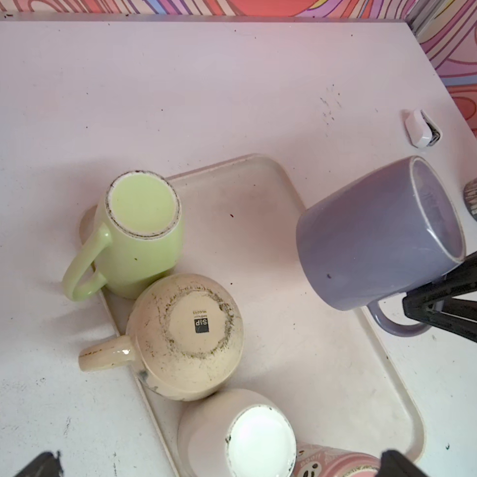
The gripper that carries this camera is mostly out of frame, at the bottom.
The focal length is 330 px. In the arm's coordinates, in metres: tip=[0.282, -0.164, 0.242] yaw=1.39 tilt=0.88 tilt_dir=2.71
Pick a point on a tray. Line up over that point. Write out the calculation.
Tray: at (403, 404)
Spot straight below the gripper: (143, 441)
Offset right in the picture ~ 0.295 m
Offset up in the picture ~ 0.033 m
Picture right, in the arm's axes = (cos(yaw), sin(yaw)) = (cos(1.39), sin(1.39)) = (0.180, 0.984)
Picture up, in the arm's axes = (-sin(yaw), cos(yaw)) = (-0.984, 0.180)
Move = offset right * picture right + offset up * picture up = 0.295 * (0.180, 0.984) + 0.033 * (-0.984, 0.180) = (0.021, 0.296) m
New position = tip + move = (0.282, -0.164) + (0.021, 0.296) = (0.303, 0.132) m
Distance to move = sqrt(0.021**2 + 0.296**2) = 0.297 m
Lined up to begin with (within 0.02 m)? 0.297 >= 0.02, so no
